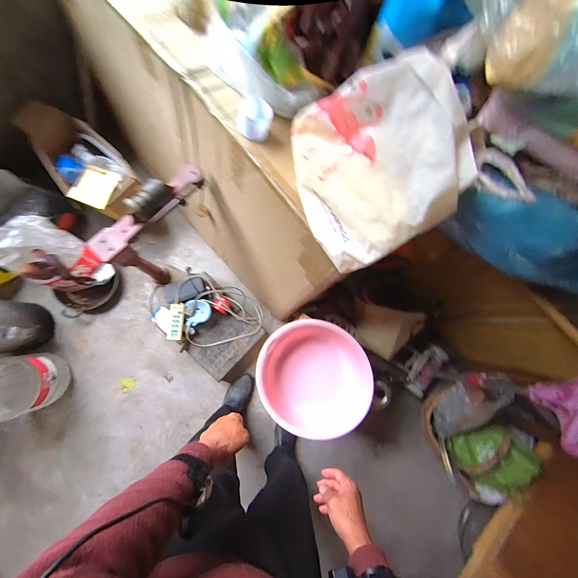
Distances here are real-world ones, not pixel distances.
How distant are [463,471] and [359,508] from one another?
0.890 m

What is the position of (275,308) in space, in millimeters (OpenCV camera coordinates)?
(-58, 82, 1128)

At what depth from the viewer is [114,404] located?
1.165 m

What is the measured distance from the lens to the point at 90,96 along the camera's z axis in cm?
113.2

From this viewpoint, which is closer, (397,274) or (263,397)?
(263,397)

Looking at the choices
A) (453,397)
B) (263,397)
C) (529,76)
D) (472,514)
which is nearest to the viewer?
(529,76)

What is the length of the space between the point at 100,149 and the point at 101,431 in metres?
1.177

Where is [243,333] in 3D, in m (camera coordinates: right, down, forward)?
(-0.202, 0.196, 1.172)

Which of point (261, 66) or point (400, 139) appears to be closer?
point (400, 139)

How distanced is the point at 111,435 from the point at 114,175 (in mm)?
1080

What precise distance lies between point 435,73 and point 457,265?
0.620 m

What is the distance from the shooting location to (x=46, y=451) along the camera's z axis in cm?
111.8

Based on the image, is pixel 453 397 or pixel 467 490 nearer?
pixel 453 397

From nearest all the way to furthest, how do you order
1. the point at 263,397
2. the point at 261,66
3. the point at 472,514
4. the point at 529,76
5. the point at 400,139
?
the point at 529,76 → the point at 400,139 → the point at 261,66 → the point at 263,397 → the point at 472,514

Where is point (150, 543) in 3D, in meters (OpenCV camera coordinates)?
(-0.154, 0.283, 0.294)

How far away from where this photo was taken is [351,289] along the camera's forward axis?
1.094 metres

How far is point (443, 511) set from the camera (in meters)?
1.202

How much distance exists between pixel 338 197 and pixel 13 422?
5.082ft

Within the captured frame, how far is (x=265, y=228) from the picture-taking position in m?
0.781

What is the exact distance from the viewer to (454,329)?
45.06 inches

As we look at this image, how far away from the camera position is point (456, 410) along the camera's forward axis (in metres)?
1.047

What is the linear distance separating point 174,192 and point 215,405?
0.924 m

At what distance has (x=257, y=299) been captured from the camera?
126.9 centimetres
